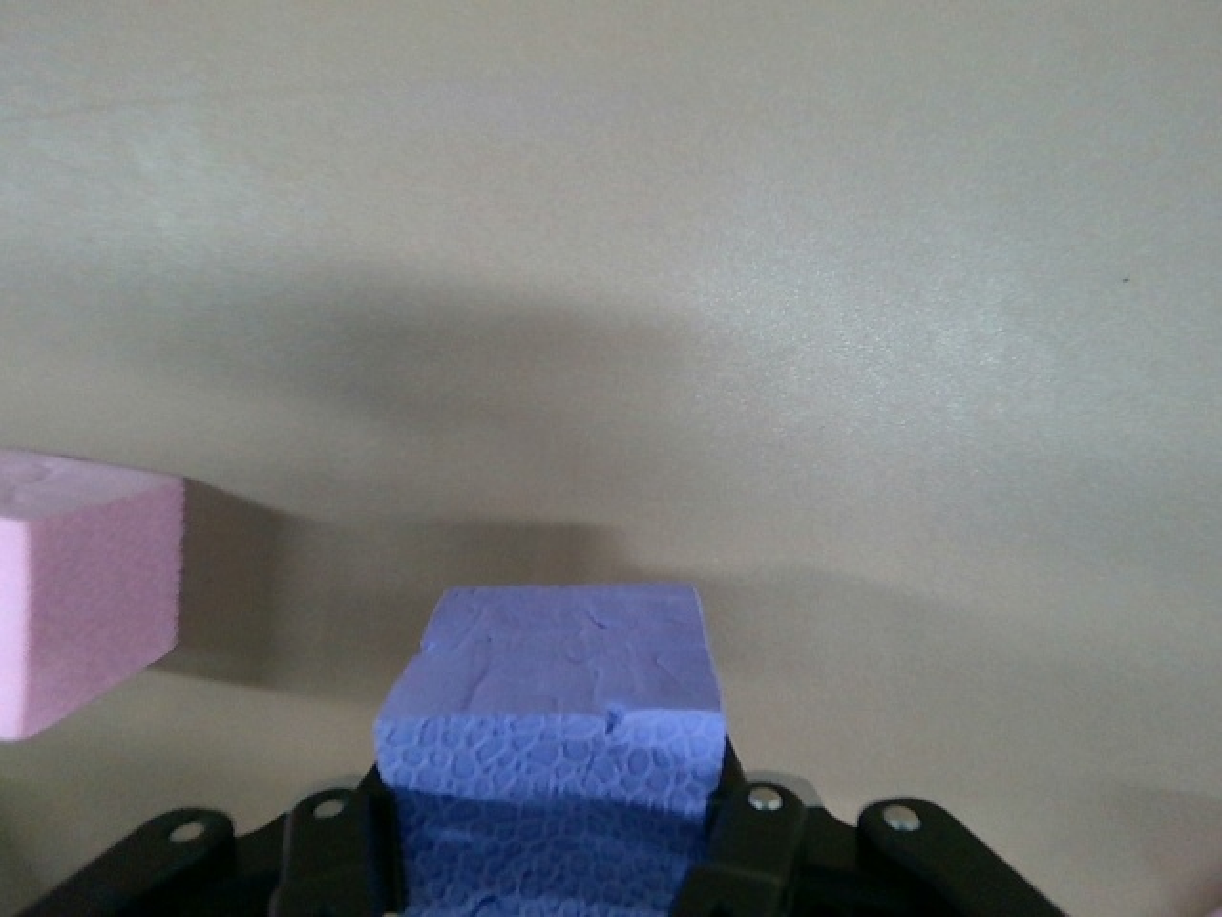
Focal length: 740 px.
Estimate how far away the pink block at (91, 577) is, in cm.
21.9
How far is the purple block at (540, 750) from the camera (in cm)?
12.3
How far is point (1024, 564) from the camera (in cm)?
22.1
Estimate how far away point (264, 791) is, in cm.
24.9
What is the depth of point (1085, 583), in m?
0.221
